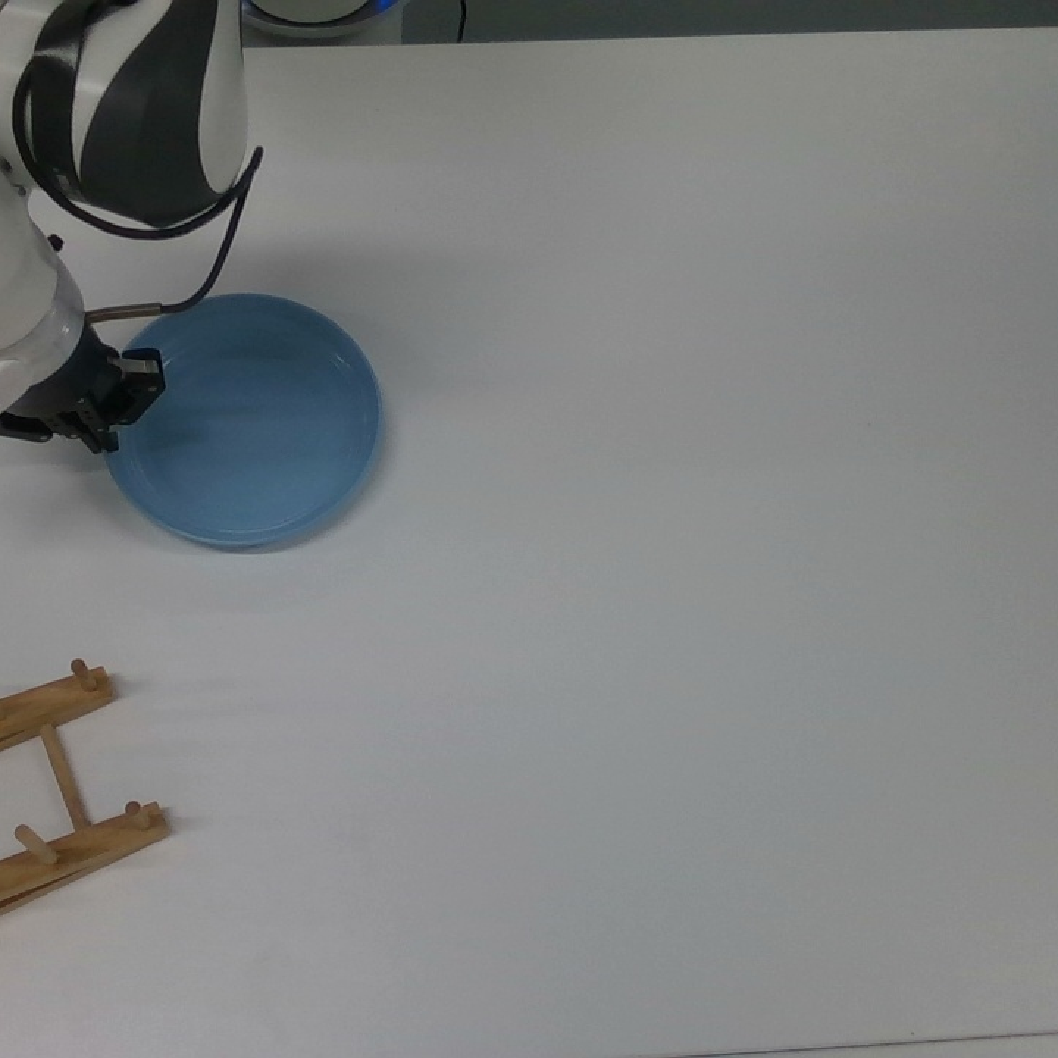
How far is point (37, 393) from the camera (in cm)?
75.3
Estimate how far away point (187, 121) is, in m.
0.619
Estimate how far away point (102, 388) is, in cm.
82.0
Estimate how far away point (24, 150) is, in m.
0.638
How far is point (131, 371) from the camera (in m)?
0.822
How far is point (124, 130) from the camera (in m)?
0.616
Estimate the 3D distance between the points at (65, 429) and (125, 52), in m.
0.310
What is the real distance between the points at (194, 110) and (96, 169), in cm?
5.7
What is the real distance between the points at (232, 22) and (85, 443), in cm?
34.9
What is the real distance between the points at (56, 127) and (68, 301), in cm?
11.1
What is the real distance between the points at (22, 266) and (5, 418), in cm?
20.3
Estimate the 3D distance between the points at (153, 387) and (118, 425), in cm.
8.4
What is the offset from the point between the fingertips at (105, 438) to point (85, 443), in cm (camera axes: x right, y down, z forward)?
-1.0, 0.4, -1.5
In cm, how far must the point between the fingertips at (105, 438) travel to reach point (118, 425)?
2.3
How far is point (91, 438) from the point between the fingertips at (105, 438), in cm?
2.8
